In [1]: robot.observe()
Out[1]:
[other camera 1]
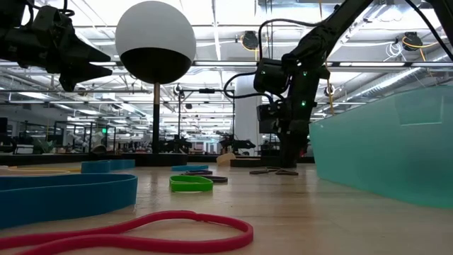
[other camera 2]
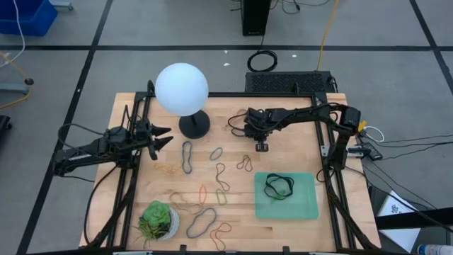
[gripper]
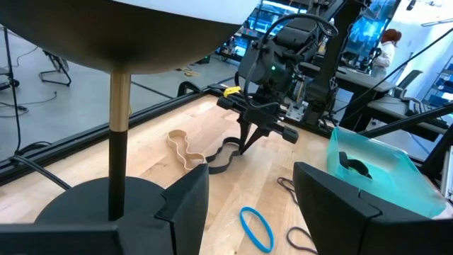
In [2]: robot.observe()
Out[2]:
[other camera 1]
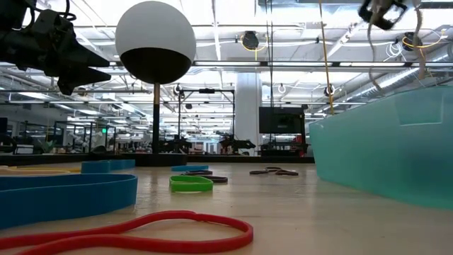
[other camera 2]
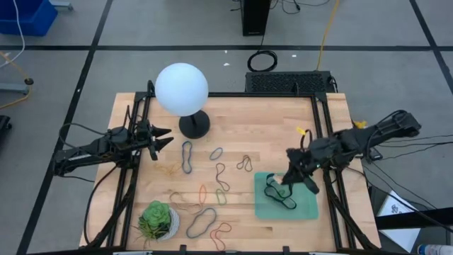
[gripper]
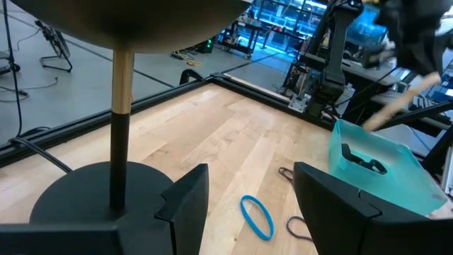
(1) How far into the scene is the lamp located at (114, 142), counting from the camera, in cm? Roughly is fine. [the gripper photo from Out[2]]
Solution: It's about 21 centimetres away.
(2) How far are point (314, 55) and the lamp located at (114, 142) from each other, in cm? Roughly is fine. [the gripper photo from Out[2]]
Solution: 115 centimetres or so.
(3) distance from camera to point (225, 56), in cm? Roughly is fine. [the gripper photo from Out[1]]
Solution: Around 570 centimetres.
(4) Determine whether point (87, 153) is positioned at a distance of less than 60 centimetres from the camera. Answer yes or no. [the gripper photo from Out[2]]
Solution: Yes.
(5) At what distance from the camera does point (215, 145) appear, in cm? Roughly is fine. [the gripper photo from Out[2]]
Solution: Maybe 47 centimetres.
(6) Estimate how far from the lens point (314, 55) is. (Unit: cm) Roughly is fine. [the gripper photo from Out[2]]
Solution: It's 115 centimetres away.
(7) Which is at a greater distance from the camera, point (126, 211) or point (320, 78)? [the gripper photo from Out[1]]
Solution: Point (320, 78) is the more distant one.
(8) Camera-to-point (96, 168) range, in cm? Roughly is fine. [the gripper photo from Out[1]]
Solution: It's about 35 centimetres away.
